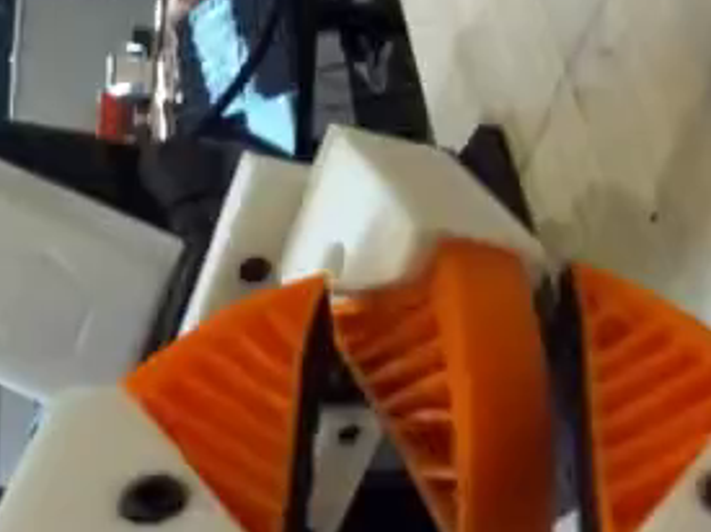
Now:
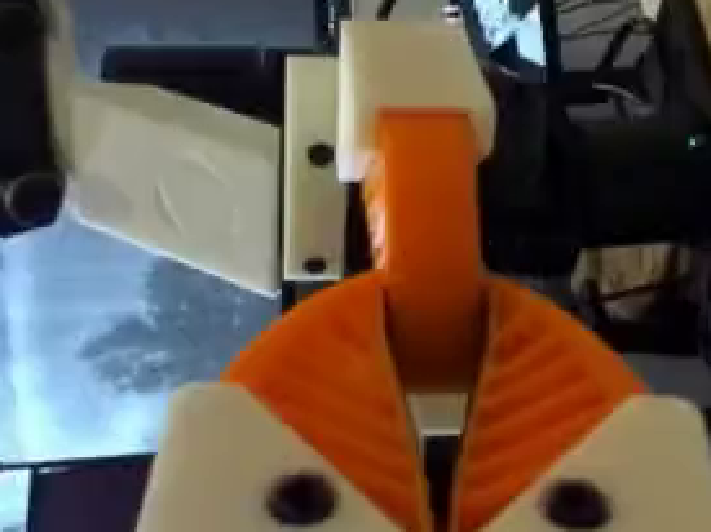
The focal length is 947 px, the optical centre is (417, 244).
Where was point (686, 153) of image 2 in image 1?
hidden
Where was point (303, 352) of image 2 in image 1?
on the gripper
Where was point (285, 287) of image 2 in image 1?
hidden
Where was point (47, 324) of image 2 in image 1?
out of view
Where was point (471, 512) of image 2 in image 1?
on the gripper
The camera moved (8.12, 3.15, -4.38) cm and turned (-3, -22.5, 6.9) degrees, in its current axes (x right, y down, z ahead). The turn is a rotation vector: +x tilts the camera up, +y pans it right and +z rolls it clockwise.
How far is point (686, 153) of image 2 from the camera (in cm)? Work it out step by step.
In image 1: hidden, so can't triangulate
Estimated depth ≈ 42.6 cm
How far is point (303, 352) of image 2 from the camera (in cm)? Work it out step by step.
In image 1: it moves with the camera, so can't triangulate
Estimated depth ≈ 17.0 cm
